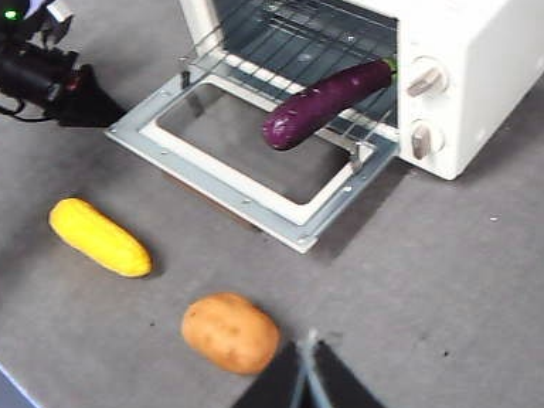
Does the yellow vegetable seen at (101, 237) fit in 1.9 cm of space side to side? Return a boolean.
False
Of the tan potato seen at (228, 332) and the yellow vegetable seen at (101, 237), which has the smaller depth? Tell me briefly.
The tan potato, I think.
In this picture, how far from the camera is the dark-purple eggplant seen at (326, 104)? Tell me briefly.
Somewhere near 60.2 cm.
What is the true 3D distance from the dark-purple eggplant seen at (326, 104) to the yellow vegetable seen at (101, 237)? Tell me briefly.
Looks like 26.1 cm.
